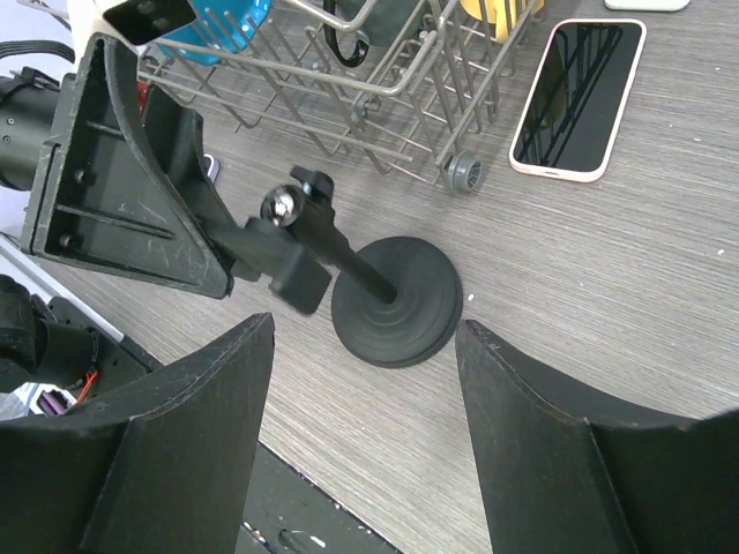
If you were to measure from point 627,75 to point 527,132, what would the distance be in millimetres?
88

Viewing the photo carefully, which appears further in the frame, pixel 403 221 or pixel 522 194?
pixel 403 221

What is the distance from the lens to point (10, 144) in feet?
0.72

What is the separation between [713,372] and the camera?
28.7cm

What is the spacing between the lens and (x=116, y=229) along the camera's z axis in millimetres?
206

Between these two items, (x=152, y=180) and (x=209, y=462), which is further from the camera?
(x=152, y=180)

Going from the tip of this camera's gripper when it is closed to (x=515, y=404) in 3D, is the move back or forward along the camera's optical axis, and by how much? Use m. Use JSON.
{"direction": "back", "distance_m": 0.059}

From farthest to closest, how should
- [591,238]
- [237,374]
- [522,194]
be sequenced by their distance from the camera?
[522,194] → [591,238] → [237,374]

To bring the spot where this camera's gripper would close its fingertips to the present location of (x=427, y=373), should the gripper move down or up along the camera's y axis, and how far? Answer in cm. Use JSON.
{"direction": "down", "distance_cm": 5.8}

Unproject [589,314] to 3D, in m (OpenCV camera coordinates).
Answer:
(0.158, 0.027, 0.325)

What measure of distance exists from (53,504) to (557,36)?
1.527 ft

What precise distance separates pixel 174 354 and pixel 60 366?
10.8 centimetres

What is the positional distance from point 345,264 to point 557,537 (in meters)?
0.22

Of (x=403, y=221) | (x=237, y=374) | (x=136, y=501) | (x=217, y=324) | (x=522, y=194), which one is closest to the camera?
(x=136, y=501)

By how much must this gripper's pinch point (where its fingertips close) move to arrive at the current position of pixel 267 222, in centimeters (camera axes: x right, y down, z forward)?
(-4.8, -4.5, 7.4)

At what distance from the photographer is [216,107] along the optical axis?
546 millimetres

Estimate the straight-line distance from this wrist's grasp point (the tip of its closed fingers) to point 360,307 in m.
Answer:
0.22

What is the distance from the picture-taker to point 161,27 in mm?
249

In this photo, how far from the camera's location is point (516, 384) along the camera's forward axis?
0.297 feet

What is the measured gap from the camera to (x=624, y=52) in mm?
369

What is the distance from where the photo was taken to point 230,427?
0.11 metres

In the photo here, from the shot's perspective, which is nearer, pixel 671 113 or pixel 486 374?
pixel 486 374

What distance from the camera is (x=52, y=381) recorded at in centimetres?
44.3

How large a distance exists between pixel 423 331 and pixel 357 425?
0.09m

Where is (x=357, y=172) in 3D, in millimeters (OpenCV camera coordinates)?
(-14, -101, 440)

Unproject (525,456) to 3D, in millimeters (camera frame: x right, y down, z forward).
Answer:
(29, 34, 85)

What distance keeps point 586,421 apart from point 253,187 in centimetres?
46.3
